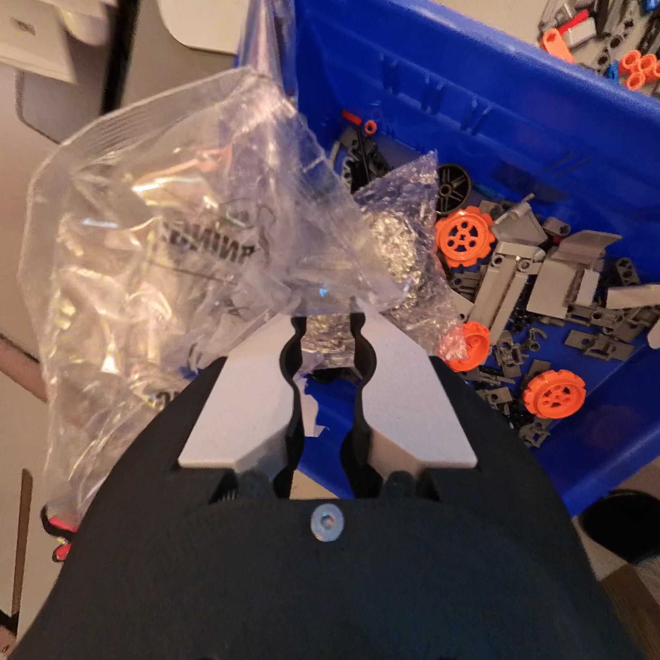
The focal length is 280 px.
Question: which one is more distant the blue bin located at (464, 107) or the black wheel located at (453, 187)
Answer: black wheel

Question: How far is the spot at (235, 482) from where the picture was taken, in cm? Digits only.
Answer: 6.3

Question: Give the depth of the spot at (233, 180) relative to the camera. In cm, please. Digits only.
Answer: 11.2

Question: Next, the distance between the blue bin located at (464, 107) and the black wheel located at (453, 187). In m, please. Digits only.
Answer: 0.054

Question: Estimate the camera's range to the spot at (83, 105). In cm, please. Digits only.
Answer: 24.8

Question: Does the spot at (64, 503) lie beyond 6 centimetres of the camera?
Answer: yes

